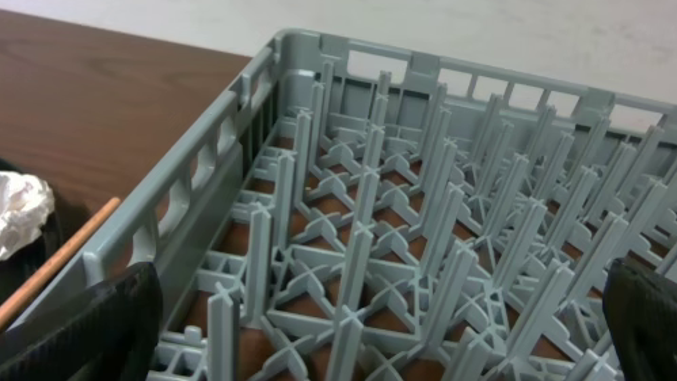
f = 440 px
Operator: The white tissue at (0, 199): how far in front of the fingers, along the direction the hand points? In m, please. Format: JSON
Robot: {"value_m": 0.150}
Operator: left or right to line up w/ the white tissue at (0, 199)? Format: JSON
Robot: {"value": "left"}
